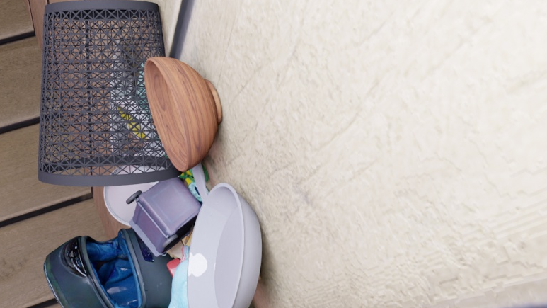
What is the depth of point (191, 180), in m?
1.027
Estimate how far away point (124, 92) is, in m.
1.236
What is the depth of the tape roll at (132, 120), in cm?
113.3
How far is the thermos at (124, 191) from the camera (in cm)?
120.8
